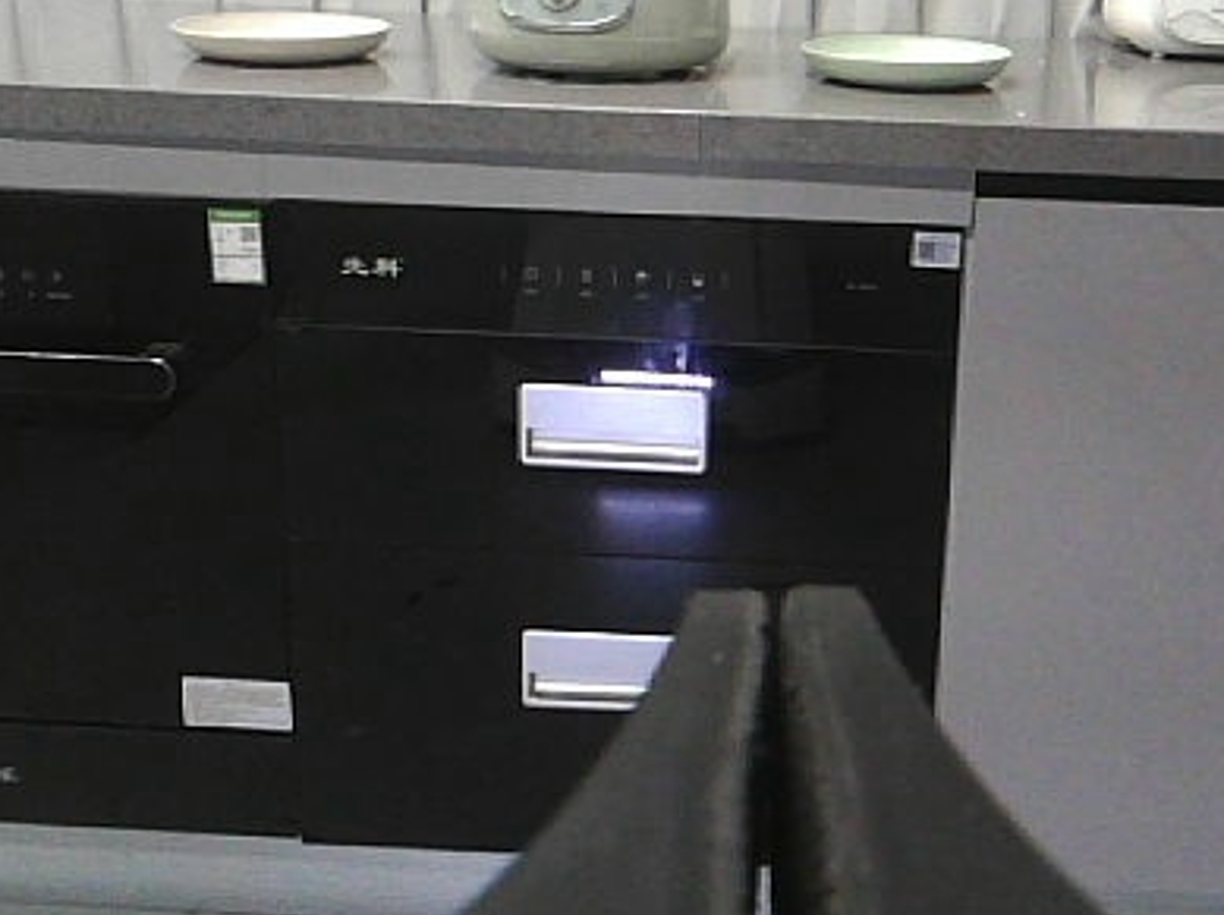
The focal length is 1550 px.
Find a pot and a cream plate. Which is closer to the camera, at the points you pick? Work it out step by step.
Pot: at (586, 1), depth ≈ 133.4 cm
Cream plate: at (917, 51), depth ≈ 149.0 cm
Compare the depths: 133.4 < 149.0
Closer to the camera: pot
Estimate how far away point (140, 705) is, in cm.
145.0
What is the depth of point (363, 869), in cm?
150.4
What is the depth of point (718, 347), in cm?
132.3
